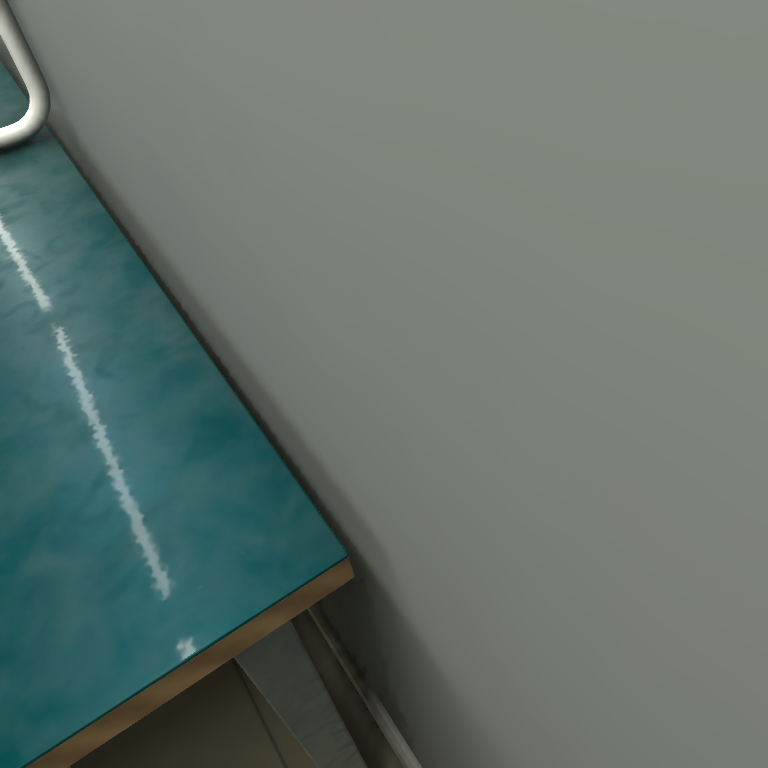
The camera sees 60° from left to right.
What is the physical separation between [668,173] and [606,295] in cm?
2.5

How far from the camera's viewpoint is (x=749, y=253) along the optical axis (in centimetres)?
8.0

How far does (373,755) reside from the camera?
95.2cm

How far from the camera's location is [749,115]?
7.2cm

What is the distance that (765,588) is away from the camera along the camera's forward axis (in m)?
0.107

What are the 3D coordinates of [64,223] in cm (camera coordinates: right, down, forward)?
(-28.5, -14.3, 58.7)

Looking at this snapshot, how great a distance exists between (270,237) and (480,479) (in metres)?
0.129

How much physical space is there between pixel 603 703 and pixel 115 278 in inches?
18.41

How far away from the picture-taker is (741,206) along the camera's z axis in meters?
0.078

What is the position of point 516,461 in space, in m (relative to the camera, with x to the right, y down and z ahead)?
(0.033, 0.019, 0.164)

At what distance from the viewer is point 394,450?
0.252 meters

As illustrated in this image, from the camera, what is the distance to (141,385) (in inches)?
17.35

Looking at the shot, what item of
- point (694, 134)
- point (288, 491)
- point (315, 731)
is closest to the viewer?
point (694, 134)

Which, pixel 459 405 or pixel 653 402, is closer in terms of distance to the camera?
pixel 653 402

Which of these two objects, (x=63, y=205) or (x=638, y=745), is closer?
(x=638, y=745)

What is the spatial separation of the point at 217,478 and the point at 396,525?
0.127m

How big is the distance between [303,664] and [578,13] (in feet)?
1.501

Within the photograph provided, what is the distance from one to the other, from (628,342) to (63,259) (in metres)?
0.548

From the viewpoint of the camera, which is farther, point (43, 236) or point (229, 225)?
point (43, 236)

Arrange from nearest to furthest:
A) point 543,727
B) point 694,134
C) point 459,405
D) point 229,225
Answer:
1. point 694,134
2. point 459,405
3. point 543,727
4. point 229,225

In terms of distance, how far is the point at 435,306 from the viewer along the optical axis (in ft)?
0.527

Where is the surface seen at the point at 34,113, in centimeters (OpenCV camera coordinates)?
(-36.4, -28.2, 68.6)

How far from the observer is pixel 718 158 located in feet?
0.253
